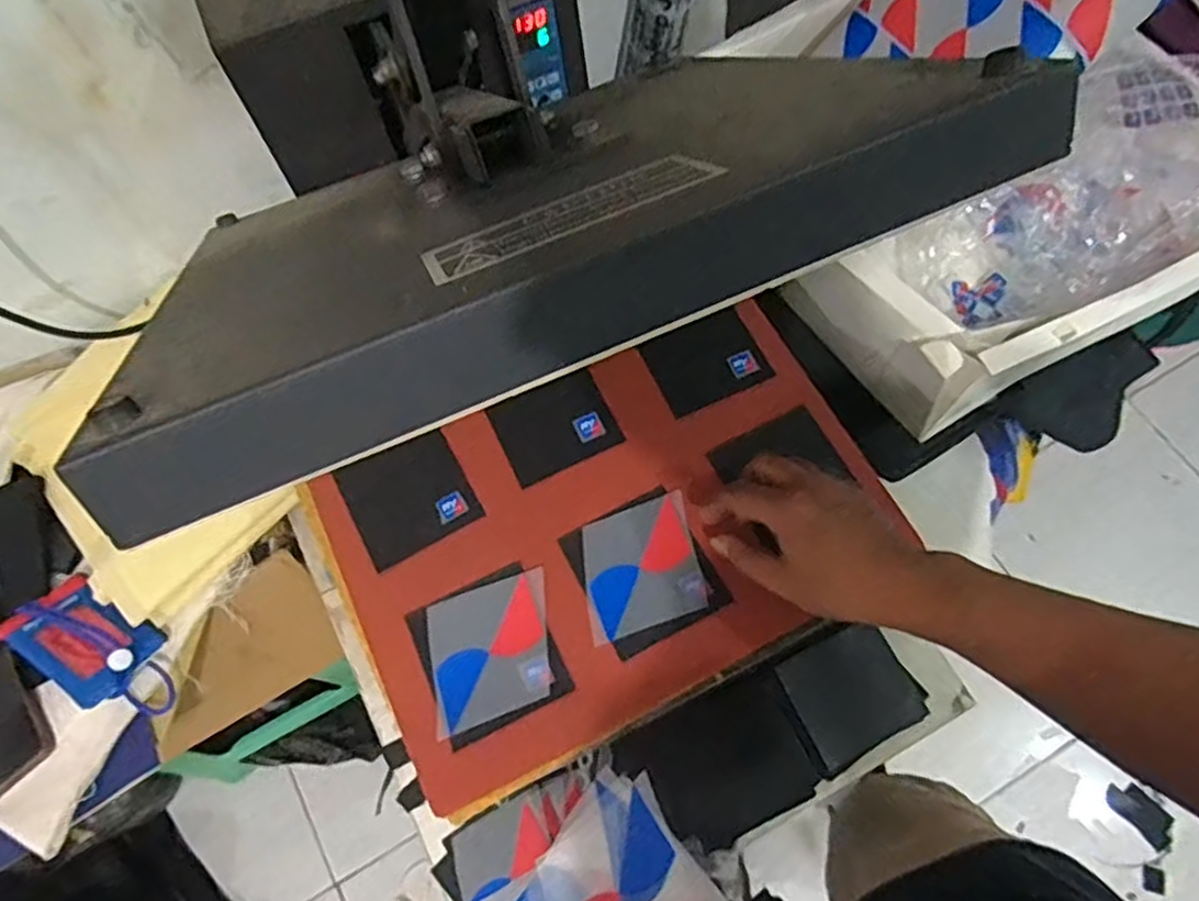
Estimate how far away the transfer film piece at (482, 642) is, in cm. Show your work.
Edge pixels: (540, 568), (442, 737)
Actual span ≈ 13.6 cm
Span in the image = √((540 − 442)² + (737 − 568)²) = 195 px
Focal length ≈ 740 px
Depth = focal length × actual span / span in the image = 740 × 13.6 / 195 = 51.6 cm
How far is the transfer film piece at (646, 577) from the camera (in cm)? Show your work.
Edge pixels: (620, 510), (657, 626)
Actual span ≈ 8.8 cm
Span in the image = √((657 − 620)² + (626 − 510)²) = 122 px
Depth = focal length × actual span / span in the image = 740 × 8.8 / 122 = 53.4 cm
